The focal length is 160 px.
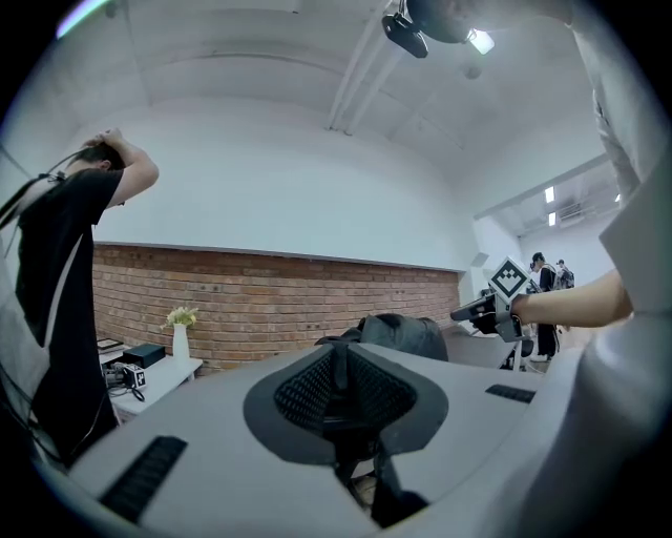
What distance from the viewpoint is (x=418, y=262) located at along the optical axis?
4.398 ft

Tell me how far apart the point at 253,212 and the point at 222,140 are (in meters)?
0.767

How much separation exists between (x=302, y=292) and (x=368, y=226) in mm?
699

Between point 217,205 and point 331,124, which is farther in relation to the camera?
point 331,124

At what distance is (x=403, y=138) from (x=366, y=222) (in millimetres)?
1475

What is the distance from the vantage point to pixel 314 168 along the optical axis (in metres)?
1.126

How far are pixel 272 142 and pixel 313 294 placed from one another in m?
1.260

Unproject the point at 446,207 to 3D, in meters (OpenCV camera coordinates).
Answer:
(1.412, -0.785, 1.739)

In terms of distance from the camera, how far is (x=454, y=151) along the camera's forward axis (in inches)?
65.41

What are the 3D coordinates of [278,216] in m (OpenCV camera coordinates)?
(-0.379, -0.331, 0.963)

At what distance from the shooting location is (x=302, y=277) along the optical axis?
1.059m

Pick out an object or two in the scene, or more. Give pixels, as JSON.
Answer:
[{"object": "jacket", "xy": [404, 335]}]

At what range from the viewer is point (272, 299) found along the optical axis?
3.160 ft

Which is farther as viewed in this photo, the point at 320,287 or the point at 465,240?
the point at 465,240

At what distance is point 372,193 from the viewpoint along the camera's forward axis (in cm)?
128.8

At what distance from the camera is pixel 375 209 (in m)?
1.265

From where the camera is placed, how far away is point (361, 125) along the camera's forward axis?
57.74 inches

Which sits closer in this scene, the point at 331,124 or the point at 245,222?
the point at 245,222
